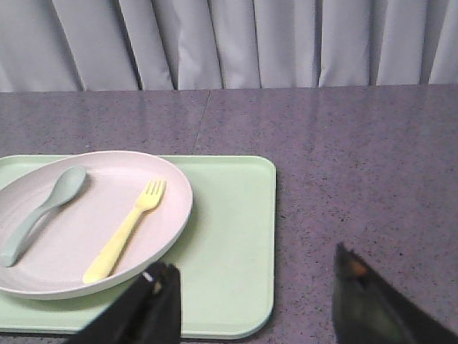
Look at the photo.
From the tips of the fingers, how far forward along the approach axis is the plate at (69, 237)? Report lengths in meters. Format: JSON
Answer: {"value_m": 0.303}
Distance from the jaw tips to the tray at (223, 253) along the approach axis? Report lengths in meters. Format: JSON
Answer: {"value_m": 0.275}
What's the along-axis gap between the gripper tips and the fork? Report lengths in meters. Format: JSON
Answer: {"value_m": 0.258}
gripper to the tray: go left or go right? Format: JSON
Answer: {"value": "left"}
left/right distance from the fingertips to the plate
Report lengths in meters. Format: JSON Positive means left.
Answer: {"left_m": 0.190}
